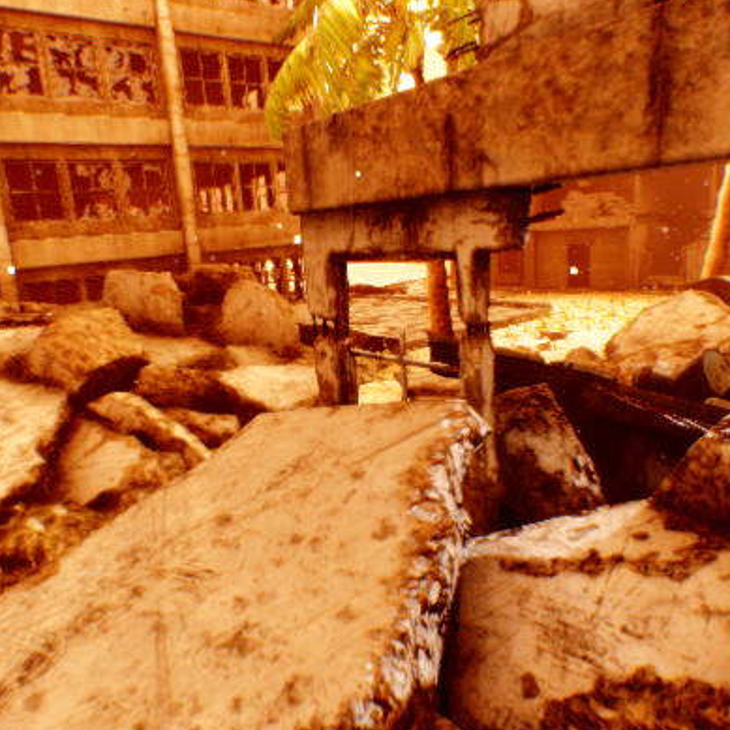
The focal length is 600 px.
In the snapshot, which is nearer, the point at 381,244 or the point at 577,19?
the point at 577,19

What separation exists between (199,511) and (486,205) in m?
2.47

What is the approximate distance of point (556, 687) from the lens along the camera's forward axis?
8.93 ft

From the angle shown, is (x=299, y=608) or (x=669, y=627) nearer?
(x=299, y=608)

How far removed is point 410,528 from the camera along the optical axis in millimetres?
2746

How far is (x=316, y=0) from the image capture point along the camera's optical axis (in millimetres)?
16190

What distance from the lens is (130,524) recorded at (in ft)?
11.1

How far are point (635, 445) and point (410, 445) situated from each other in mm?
3484

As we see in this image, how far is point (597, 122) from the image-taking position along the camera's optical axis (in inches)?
118

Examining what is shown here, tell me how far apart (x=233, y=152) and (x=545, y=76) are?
16315 mm

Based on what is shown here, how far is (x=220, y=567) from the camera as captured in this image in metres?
2.84

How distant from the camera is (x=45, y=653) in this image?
264 centimetres

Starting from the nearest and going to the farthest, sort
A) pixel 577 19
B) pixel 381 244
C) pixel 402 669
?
pixel 402 669, pixel 577 19, pixel 381 244

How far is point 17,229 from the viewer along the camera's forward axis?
14.4m

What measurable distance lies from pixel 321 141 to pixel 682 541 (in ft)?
11.6

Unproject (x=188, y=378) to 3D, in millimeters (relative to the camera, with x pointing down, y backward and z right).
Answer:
(224, -10175, -3076)

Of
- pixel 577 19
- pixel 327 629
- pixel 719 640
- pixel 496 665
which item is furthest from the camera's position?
pixel 577 19

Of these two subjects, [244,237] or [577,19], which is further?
[244,237]

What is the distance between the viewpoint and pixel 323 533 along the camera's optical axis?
2.86 metres

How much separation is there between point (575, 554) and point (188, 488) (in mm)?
2177

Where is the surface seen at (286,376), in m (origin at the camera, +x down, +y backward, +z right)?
(0.19, -10.41, -1.41)

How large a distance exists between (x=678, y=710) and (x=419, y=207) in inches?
121

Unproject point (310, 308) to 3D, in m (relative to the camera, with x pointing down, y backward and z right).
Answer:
(-0.50, -5.31, -0.50)
